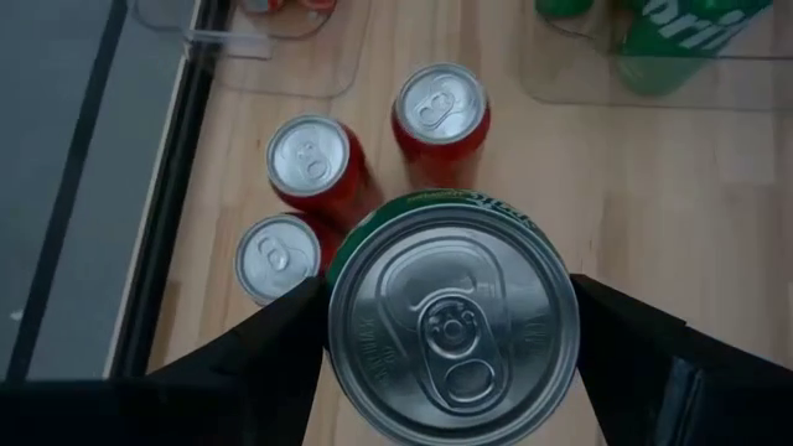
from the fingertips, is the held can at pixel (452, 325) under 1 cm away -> no
